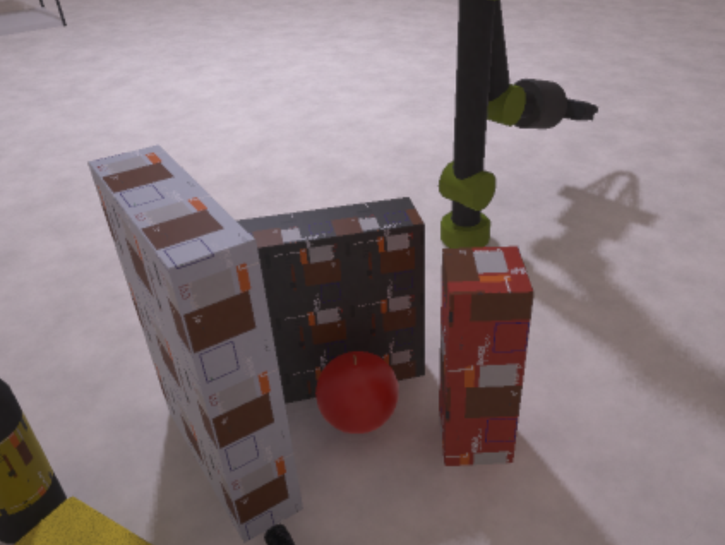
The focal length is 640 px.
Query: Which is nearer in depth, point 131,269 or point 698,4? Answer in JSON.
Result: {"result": "point 131,269"}
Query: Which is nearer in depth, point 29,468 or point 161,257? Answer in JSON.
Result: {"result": "point 161,257"}
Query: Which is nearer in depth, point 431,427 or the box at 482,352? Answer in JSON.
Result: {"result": "box at 482,352"}
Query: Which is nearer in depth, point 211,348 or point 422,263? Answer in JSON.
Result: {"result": "point 211,348"}
